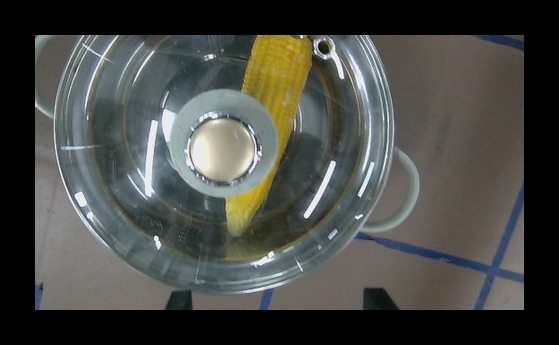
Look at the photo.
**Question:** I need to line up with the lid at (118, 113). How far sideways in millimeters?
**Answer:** The side offset from the fingertips to the lid at (118, 113) works out to 116 millimetres left.

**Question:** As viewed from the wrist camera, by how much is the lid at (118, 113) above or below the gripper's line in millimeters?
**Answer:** In the gripper frame, the lid at (118, 113)'s up/down displacement from the approach line is 74 millimetres up.

